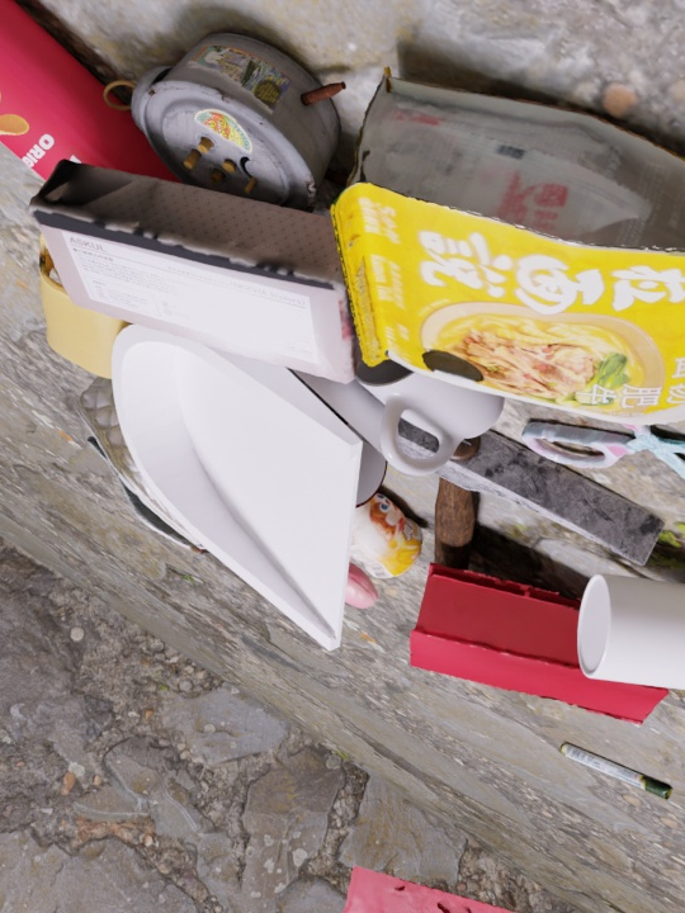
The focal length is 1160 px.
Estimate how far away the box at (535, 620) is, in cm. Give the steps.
Edges: (413, 628), (666, 693)
Actual span ≈ 24.4 cm
Apparent span = sqrt((666 - 413)^2 + (693 - 628)^2) = 261 px
Depth = focal length * actual span / apparent span = 1160 * 24.4 / 261 = 108.4 cm
